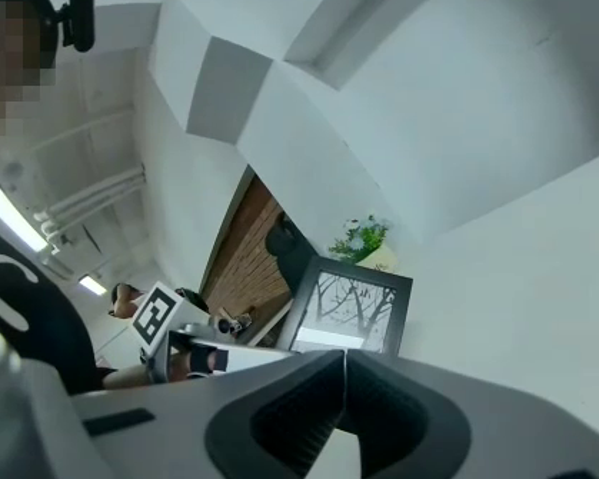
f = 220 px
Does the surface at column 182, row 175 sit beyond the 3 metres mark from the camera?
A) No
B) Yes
A)
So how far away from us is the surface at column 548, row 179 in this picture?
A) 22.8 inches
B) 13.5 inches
B)
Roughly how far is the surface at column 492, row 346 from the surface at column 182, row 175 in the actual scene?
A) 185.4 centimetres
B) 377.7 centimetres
A)
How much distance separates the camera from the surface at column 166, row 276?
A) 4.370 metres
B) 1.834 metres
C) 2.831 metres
A)
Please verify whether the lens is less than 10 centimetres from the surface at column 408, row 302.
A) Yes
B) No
B)
